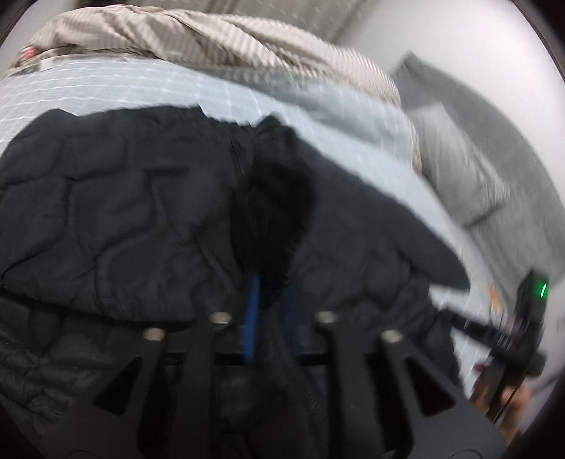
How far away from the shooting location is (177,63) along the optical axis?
0.48 m

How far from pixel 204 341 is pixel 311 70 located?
2.404 ft

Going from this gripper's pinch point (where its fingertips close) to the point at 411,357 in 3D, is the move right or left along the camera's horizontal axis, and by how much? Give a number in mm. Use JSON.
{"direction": "right", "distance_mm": 47}

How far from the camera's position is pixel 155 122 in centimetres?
23.5

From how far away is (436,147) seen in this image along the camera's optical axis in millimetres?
759

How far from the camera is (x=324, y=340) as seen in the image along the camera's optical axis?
0.07m

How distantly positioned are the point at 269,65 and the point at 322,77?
18.4 cm

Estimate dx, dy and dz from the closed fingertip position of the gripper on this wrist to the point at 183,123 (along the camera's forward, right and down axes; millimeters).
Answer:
(134, -126, -178)

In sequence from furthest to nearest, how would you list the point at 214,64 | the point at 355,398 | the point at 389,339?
the point at 214,64
the point at 389,339
the point at 355,398

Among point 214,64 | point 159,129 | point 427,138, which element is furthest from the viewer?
point 427,138

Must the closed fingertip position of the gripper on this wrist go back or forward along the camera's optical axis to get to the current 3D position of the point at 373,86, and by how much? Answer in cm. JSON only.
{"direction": "forward", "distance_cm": 54.8}

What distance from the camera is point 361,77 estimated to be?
0.64 metres

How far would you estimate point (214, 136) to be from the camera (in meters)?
0.28

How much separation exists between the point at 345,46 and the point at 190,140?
2.24m

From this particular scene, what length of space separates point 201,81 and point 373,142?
61.0cm

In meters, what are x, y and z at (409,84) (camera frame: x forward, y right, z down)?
(1.011, 0.890, -0.933)

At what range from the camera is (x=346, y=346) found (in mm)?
65

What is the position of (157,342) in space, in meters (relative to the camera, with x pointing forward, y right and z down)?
(0.062, -0.042, 0.042)

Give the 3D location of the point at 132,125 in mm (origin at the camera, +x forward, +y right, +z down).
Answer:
(209, -175, -125)

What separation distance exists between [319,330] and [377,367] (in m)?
0.03

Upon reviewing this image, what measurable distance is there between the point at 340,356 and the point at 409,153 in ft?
3.15

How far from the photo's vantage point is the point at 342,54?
59.8cm

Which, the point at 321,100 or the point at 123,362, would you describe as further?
the point at 321,100

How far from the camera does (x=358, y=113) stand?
25.16 inches

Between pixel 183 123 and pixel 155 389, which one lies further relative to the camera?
pixel 183 123

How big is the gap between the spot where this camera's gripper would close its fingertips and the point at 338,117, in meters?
0.66

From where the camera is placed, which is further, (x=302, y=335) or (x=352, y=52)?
(x=352, y=52)
